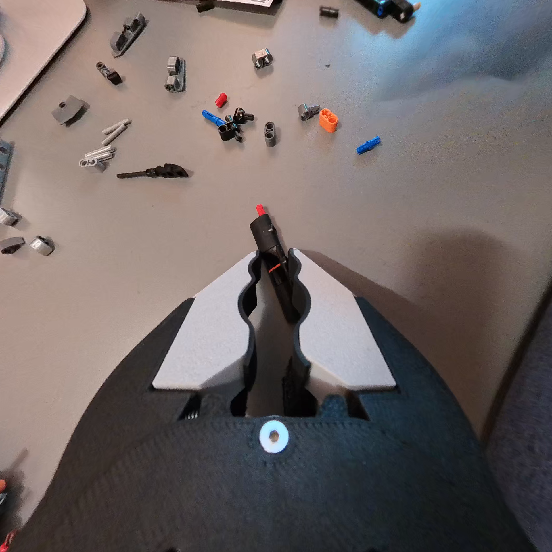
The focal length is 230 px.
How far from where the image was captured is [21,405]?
15.2 cm

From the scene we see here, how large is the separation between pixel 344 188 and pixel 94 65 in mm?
263

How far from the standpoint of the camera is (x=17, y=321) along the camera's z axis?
0.167 m

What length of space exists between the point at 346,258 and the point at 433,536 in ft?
0.412

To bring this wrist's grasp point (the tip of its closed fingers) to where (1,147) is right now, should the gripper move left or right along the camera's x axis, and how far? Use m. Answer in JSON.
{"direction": "left", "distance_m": 0.236}

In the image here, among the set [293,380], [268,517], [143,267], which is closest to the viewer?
[268,517]

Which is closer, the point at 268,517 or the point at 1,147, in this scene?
the point at 268,517

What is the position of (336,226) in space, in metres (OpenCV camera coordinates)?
(0.041, -0.033, 0.155)

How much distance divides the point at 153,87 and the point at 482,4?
27.2 centimetres

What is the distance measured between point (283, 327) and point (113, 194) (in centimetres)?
16.8

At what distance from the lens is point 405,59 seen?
0.177 m

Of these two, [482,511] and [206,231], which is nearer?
[482,511]

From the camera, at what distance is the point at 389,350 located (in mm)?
72

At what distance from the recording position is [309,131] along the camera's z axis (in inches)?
6.84

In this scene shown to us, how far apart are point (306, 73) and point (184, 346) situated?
0.731 ft

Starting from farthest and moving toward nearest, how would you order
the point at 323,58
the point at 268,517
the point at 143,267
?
the point at 323,58
the point at 143,267
the point at 268,517

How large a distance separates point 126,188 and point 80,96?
0.115 m

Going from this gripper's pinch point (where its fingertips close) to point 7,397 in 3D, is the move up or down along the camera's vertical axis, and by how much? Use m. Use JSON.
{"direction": "down", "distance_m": 0.097}

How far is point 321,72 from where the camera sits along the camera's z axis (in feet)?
0.604

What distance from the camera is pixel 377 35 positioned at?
185 millimetres

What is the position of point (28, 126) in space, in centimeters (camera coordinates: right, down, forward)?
(-22.3, -13.5, 20.9)

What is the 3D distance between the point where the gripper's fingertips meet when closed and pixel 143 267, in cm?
9.6

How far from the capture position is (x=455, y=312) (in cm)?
13.5

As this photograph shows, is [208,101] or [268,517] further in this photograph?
[208,101]

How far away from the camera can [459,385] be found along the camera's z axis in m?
0.126

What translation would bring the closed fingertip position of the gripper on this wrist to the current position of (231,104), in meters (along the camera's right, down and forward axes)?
(-0.036, -0.124, 0.036)

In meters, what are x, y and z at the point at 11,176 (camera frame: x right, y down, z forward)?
(-0.227, -0.085, 0.198)
